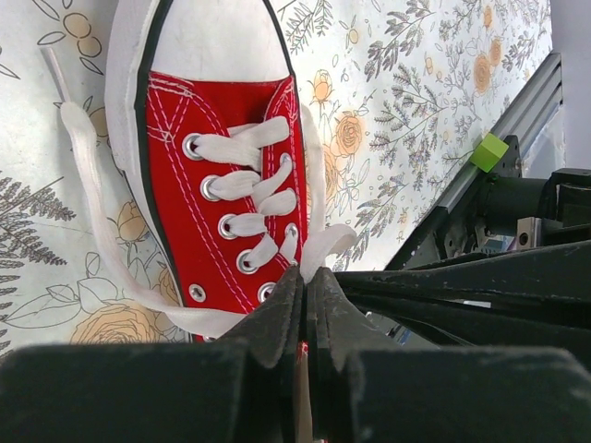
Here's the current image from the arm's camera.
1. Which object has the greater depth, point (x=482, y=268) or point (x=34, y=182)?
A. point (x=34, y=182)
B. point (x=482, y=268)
A.
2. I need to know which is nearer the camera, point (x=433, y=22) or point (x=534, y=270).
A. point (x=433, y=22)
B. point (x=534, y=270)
B.
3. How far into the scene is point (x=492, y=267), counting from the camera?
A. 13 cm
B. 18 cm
A.
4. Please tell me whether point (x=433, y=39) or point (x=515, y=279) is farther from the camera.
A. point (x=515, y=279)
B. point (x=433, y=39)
B.
